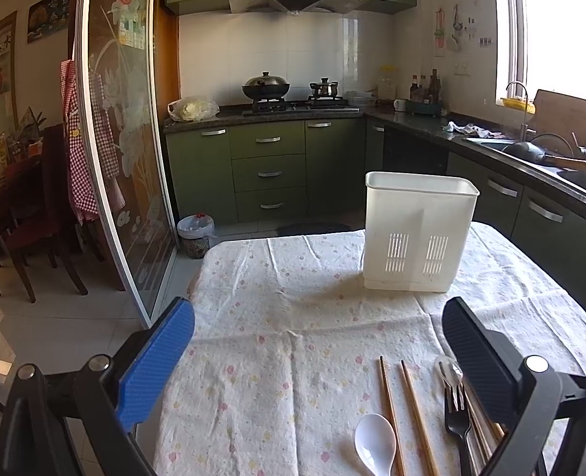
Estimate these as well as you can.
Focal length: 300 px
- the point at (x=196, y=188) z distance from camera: 1872 millimeters
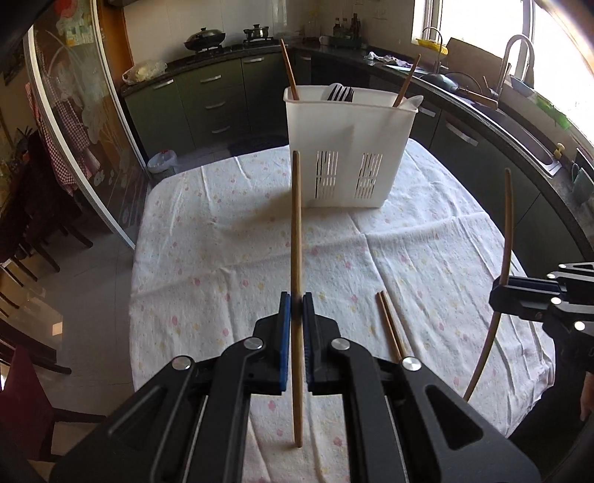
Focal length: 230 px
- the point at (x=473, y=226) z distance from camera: 295 millimeters
